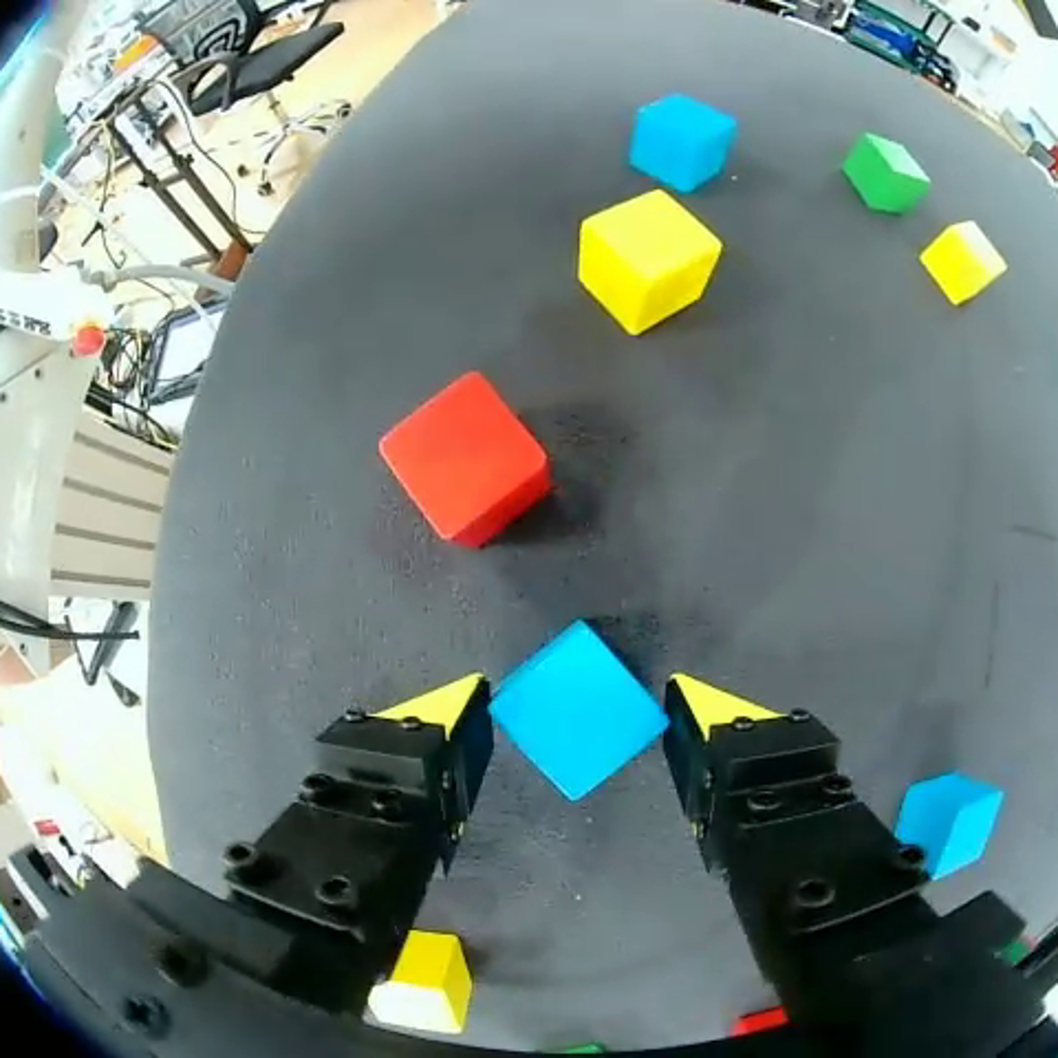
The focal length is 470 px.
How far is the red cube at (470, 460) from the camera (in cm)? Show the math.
True size: about 2.9 cm
Edges: (416, 504), (520, 421)
Size in the image = sqrt((520 - 416)^2 + (504 - 421)^2) = 133 px
Distance = focal length * true size / size in the image = 470 * 2.9 / 133 = 10.2 cm
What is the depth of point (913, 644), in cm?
12.9
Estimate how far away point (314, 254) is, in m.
0.14
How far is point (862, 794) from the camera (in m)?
0.12
